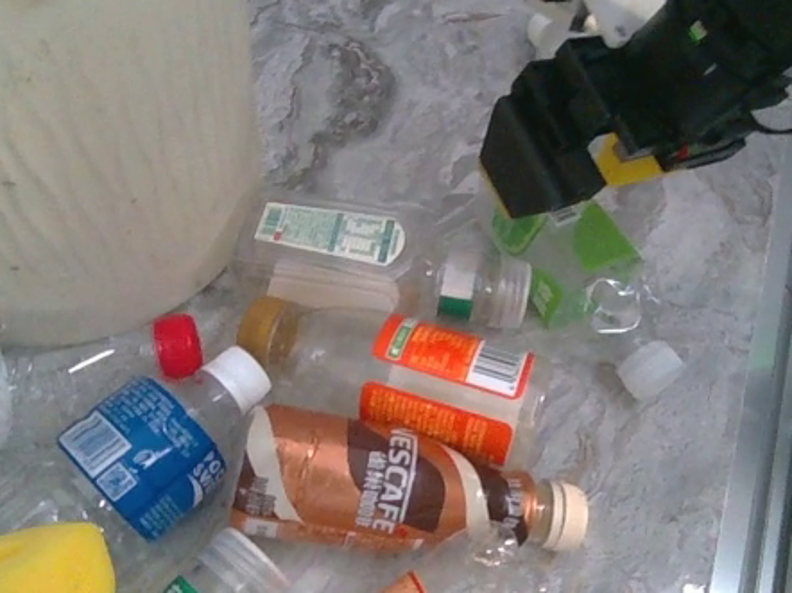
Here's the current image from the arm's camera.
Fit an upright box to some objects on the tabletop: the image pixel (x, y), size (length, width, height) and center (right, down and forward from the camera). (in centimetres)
1. clear bottle blue label: [153, 463], [5.5, 4.6, 6.2], [-11.0, 8.0, 33.1] cm
2. brown Nescafe bottle: [307, 475], [15.6, 5.0, 6.4], [1.1, 9.7, 32.6] cm

